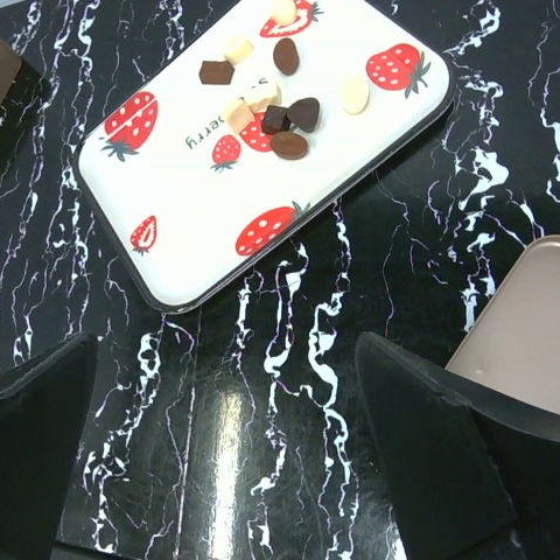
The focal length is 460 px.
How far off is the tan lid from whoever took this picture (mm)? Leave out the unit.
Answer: 335
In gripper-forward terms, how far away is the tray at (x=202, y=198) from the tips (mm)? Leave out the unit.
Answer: 290
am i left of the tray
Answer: no
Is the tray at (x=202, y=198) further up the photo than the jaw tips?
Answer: yes
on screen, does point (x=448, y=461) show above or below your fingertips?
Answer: below
